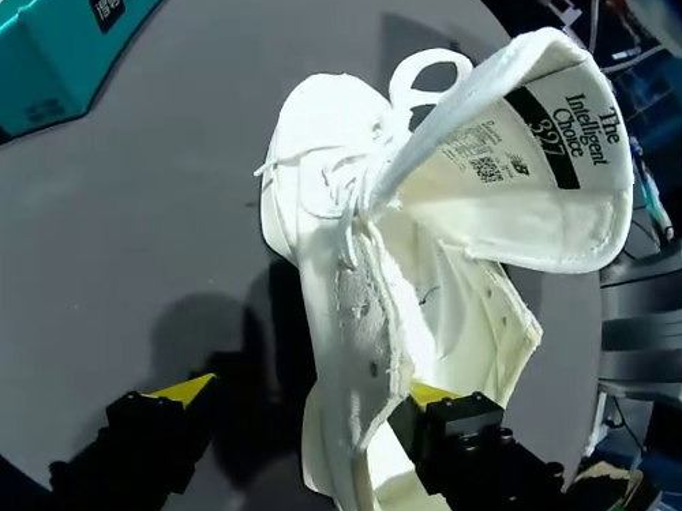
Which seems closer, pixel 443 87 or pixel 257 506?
pixel 257 506

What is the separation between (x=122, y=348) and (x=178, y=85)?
8.67 inches

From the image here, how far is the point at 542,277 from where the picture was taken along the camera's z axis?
238 mm

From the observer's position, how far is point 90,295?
14.2 centimetres

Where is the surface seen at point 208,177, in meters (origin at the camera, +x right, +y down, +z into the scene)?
(-0.092, -0.056, 0.182)

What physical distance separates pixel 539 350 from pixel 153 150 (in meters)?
0.378

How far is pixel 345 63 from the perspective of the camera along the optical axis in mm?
238

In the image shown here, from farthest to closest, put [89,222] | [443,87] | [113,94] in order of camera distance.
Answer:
1. [443,87]
2. [113,94]
3. [89,222]

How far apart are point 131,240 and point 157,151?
7.1 cm

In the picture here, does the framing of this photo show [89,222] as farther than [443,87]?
No

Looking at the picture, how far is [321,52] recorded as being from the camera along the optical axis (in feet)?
0.774

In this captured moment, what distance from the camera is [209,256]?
0.171 meters

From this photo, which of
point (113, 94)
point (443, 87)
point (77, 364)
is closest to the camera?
point (77, 364)

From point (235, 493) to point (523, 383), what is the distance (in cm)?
25.4

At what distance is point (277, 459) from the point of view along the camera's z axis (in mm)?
151

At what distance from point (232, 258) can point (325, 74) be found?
0.186 metres

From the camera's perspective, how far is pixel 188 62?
20.1 centimetres

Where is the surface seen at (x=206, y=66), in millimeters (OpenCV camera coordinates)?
(-119, -179, 204)

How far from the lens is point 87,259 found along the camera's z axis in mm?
147

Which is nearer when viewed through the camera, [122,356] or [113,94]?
[122,356]

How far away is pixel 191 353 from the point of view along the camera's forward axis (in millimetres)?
154

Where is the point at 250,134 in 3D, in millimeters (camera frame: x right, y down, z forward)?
(-66, -93, 197)
